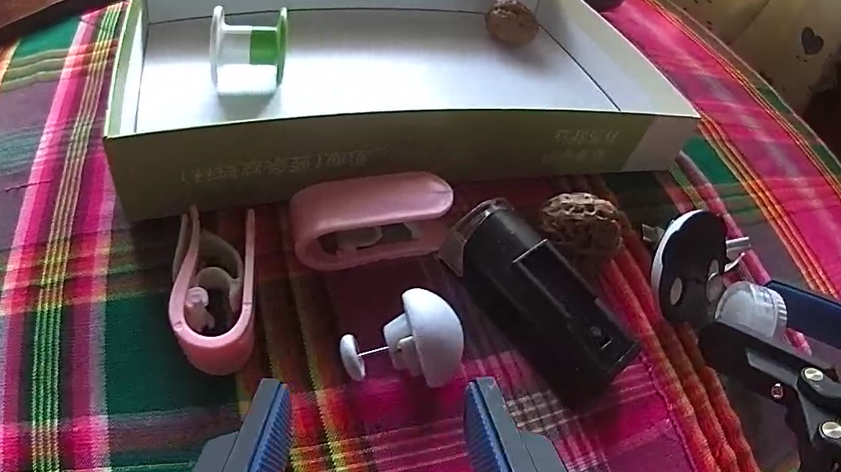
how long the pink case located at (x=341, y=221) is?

Roughly 4.5 centimeters.

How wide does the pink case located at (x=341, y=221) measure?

Roughly 2.5 centimeters.

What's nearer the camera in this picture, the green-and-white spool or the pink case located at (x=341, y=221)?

The pink case.

